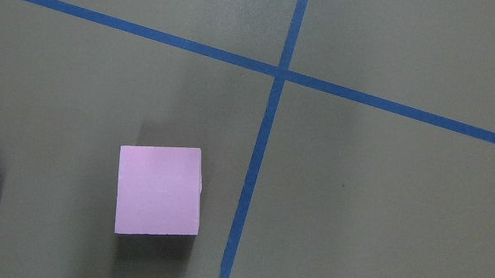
Operator: I'm wondering whether the light pink block is less wide than 4 centimetres. Return a boolean.
Robot: false
Operator: What's the range from the camera to the light pink block? A rough figure will do.
Robot: 29 centimetres
